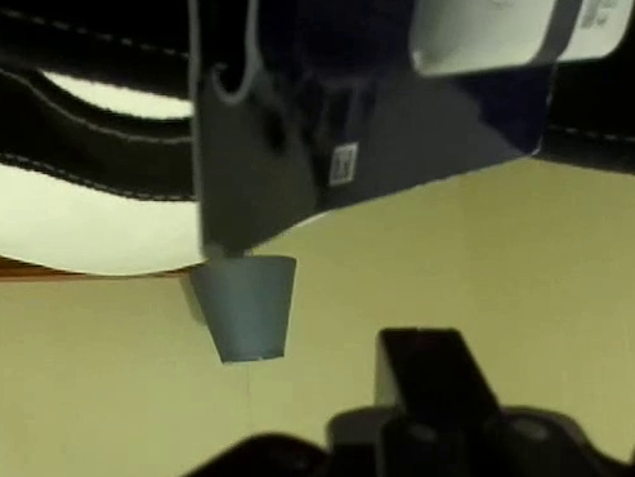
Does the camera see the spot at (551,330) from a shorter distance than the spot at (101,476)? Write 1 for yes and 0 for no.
0
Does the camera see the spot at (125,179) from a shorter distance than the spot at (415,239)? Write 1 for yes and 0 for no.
1
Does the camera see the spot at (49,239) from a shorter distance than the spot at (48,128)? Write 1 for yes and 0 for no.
0
